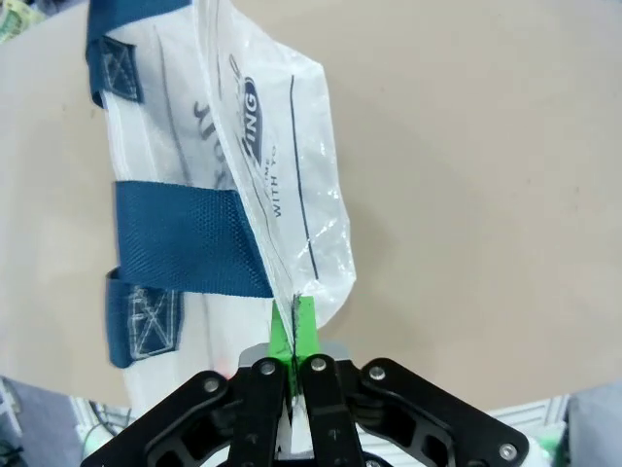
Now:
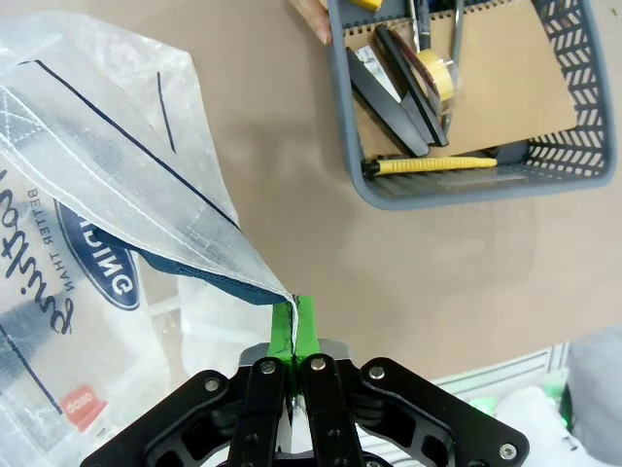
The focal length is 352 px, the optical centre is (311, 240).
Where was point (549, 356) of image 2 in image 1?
[547, 409]
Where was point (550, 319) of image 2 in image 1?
[545, 373]
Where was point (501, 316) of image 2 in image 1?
[497, 366]
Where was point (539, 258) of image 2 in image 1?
[538, 314]
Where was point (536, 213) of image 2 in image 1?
[538, 272]
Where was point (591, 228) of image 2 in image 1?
[592, 288]
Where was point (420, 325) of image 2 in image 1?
[419, 367]
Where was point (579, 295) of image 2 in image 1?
[575, 352]
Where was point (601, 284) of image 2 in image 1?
[598, 343]
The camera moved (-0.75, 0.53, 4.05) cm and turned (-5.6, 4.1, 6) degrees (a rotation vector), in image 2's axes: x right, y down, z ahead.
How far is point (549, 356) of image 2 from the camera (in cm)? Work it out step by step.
Same point in image 1: (547, 409)
Lens distortion: too large to triangulate
Depth: about 55.4 cm
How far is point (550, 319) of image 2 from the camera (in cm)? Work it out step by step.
Same point in image 1: (545, 373)
Lens distortion: too large to triangulate
Depth: about 37.9 cm
